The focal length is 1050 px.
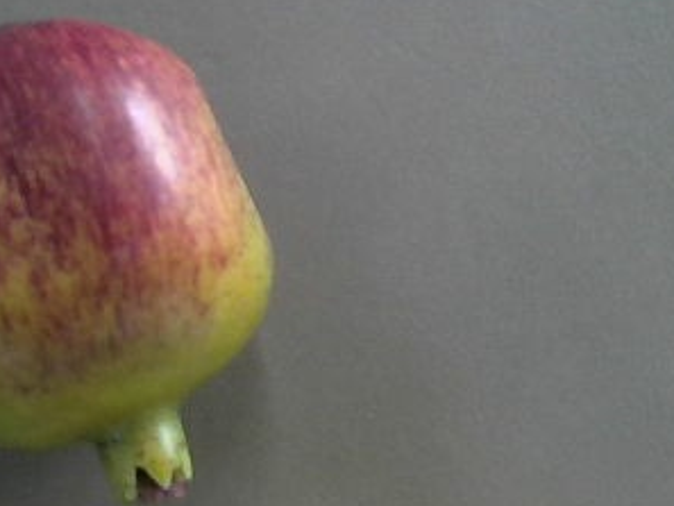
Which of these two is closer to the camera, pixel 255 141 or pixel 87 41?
pixel 87 41

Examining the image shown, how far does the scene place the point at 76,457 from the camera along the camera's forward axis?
22.2 cm

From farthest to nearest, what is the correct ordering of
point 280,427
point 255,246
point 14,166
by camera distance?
point 280,427, point 255,246, point 14,166

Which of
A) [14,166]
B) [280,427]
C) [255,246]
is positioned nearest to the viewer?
[14,166]

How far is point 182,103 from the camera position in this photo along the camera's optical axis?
0.17 m

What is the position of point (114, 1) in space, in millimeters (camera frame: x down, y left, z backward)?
(-58, 51, -238)

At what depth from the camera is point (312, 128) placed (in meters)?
0.24

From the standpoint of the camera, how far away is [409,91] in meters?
0.24

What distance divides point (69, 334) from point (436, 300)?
0.316 feet

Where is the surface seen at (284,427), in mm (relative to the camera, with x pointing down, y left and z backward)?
(38, 11, -226)

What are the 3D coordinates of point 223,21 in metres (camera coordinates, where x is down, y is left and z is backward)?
(-0.053, 0.026, -0.239)

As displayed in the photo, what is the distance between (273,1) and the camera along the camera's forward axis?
24.0 centimetres

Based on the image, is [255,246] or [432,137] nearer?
[255,246]

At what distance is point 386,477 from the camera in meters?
0.23

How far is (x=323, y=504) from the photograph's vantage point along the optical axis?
0.22 m

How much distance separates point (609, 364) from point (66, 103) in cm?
13.1

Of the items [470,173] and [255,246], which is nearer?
[255,246]

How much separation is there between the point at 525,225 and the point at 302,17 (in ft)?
0.22

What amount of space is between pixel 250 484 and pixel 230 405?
0.02 meters

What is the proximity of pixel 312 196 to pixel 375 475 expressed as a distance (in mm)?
62

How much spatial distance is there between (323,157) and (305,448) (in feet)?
0.21

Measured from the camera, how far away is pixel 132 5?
23.8 centimetres

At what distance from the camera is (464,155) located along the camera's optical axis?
0.777ft
